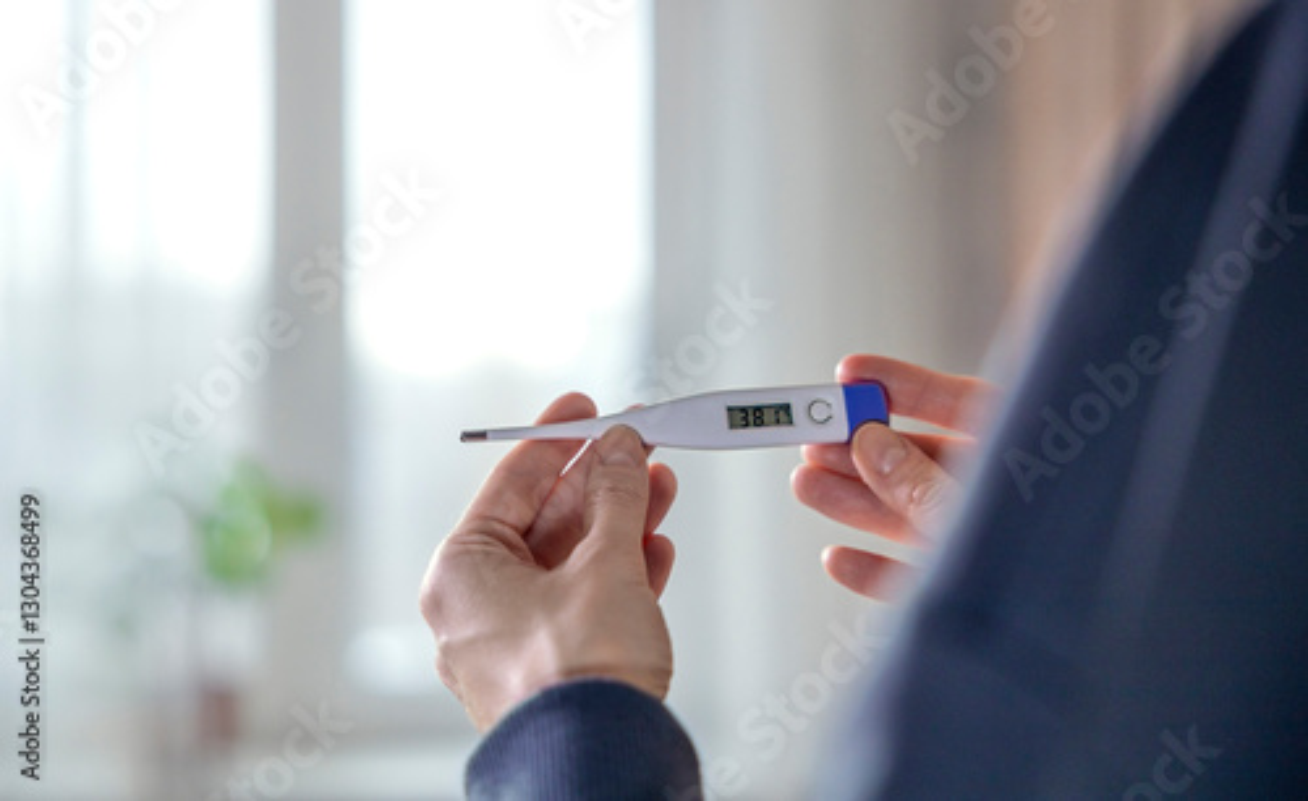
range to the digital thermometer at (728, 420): 0.53 metres
